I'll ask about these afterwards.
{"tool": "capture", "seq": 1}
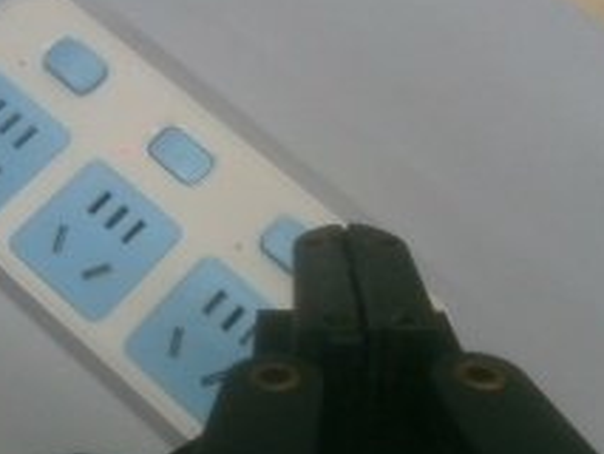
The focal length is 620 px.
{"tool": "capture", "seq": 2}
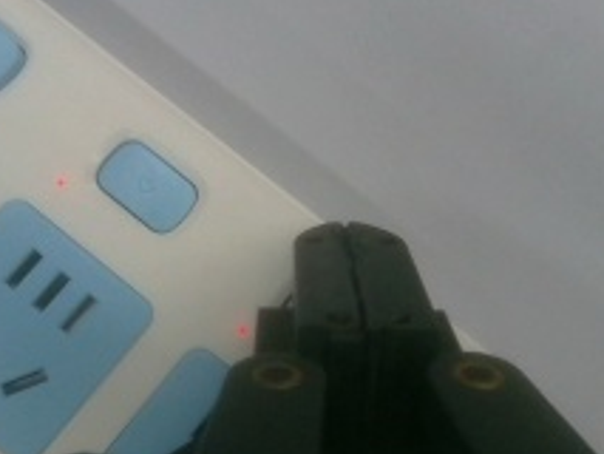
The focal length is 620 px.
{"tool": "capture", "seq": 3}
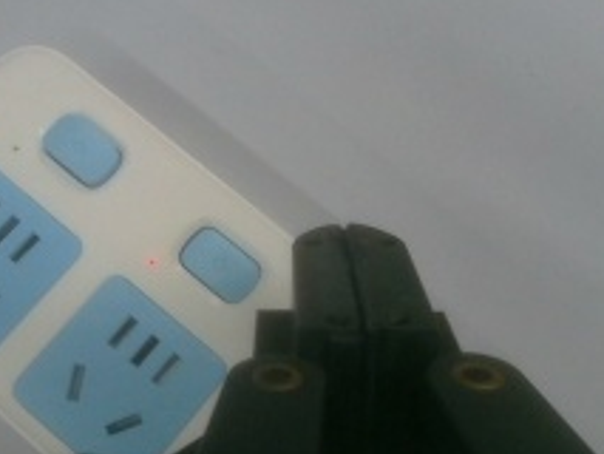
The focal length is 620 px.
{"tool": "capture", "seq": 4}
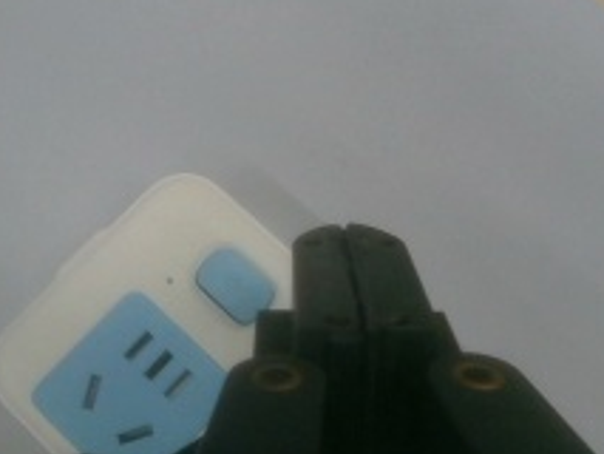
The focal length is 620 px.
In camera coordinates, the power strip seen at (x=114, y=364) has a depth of 14.0 cm.
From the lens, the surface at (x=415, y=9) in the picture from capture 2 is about 15.9 cm away.
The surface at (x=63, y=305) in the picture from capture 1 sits 15.9 cm from the camera.
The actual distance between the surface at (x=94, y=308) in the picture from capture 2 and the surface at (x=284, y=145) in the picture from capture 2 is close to 6.2 cm.
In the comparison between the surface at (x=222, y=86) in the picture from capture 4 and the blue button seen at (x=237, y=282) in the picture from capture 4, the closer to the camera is the blue button seen at (x=237, y=282) in the picture from capture 4.
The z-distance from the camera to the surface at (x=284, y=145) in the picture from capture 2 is 14.8 cm.
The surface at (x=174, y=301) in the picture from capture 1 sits 16.2 cm from the camera.
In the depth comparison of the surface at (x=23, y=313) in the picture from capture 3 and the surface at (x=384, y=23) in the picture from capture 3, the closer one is the surface at (x=23, y=313) in the picture from capture 3.
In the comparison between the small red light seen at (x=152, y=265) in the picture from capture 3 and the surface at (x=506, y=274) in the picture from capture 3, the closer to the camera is the small red light seen at (x=152, y=265) in the picture from capture 3.
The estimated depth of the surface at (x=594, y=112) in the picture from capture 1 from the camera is 22.8 cm.
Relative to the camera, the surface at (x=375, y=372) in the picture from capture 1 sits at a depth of 8.2 cm.
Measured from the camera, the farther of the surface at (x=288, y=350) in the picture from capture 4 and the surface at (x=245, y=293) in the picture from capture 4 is the surface at (x=245, y=293) in the picture from capture 4.
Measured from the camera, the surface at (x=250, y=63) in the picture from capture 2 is 15.1 cm away.
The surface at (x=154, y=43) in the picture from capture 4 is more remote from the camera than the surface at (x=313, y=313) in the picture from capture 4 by 10.7 cm.
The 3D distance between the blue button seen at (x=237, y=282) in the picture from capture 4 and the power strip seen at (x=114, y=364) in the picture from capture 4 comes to 3.4 cm.
